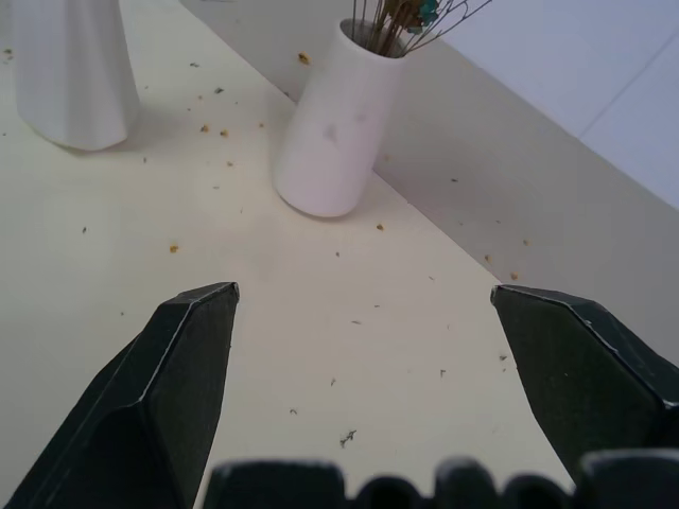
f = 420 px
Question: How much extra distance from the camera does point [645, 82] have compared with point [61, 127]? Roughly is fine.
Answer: 26 centimeters, approximately.

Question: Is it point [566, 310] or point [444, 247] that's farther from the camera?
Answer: Point [444, 247] is further.

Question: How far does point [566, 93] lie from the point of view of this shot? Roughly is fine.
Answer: Depth: 62 centimeters.

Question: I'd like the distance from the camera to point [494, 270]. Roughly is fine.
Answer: Its depth is about 40 centimeters.

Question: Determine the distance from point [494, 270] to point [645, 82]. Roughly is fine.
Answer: Around 39 centimeters.

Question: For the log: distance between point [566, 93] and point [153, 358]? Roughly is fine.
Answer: About 72 centimeters apart.

